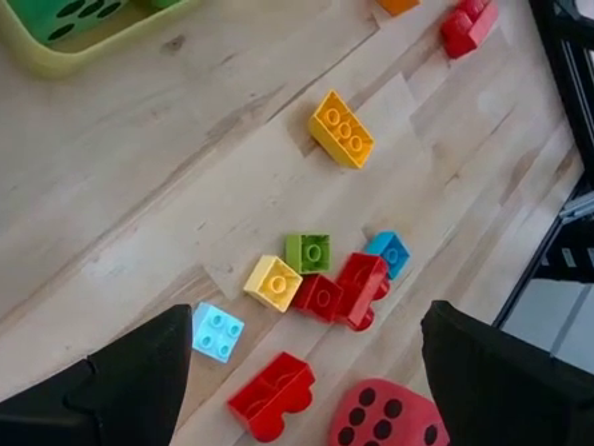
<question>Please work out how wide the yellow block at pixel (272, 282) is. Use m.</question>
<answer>0.037 m</answer>
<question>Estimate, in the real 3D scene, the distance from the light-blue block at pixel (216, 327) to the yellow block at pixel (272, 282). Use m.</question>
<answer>0.056 m</answer>
